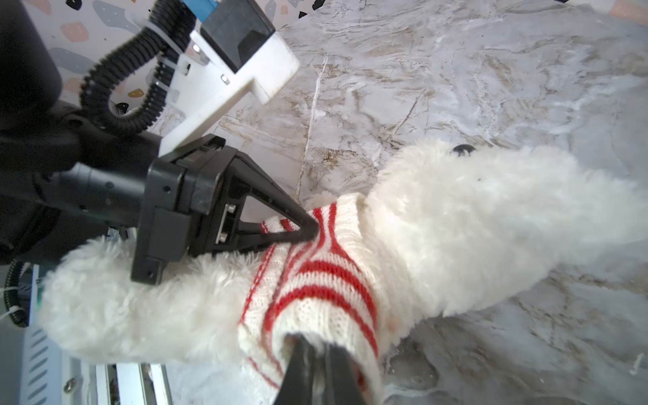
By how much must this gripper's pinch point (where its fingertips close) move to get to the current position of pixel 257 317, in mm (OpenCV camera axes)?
(-33, 11, 33)

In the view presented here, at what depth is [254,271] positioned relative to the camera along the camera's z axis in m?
0.152

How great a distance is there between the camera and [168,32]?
117mm

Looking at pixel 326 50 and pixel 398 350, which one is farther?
pixel 326 50

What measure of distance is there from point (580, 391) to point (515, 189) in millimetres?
158

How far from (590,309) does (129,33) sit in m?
0.688

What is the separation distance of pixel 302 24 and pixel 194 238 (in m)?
0.480

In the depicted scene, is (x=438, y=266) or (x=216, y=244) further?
(x=216, y=244)

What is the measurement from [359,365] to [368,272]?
4.0 cm

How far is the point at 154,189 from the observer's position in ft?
0.339

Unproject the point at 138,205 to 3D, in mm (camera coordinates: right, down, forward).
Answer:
(-99, 3, 125)

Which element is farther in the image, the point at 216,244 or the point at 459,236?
the point at 216,244

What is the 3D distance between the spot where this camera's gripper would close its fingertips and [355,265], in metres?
0.033

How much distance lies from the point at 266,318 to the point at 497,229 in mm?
131

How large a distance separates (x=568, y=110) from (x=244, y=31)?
36.3 cm

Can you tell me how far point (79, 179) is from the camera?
117 mm

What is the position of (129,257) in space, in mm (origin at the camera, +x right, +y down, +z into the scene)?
(-107, 31, 129)

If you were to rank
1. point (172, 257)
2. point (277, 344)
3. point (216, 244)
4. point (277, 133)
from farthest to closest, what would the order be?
point (277, 133)
point (216, 244)
point (172, 257)
point (277, 344)

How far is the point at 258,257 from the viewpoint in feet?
0.532

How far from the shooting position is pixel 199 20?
4.47 inches

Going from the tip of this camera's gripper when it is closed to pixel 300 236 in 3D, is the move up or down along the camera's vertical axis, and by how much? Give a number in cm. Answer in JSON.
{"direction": "up", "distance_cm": 2.5}

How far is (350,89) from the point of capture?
345mm

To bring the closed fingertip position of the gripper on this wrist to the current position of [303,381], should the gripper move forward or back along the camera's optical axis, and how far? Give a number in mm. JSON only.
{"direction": "back", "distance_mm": 30}

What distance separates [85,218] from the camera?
128 millimetres

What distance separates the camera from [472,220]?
0.396 ft

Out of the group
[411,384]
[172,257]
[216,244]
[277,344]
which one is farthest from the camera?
[411,384]

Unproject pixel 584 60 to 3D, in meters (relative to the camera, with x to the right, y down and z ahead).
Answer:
(0.349, -0.170, 0.299)
